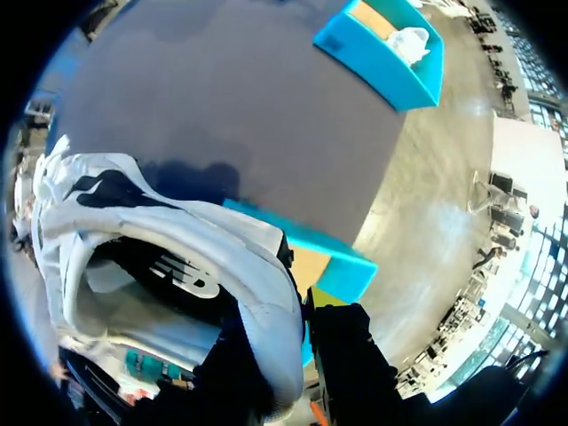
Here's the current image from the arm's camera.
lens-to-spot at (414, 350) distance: 3.9 m.
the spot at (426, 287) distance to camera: 2.5 m.
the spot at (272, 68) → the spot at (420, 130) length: 1.9 m.
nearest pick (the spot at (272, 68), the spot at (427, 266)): The spot at (272, 68).
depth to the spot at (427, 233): 2.0 m.
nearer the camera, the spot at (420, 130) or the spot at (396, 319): The spot at (420, 130).
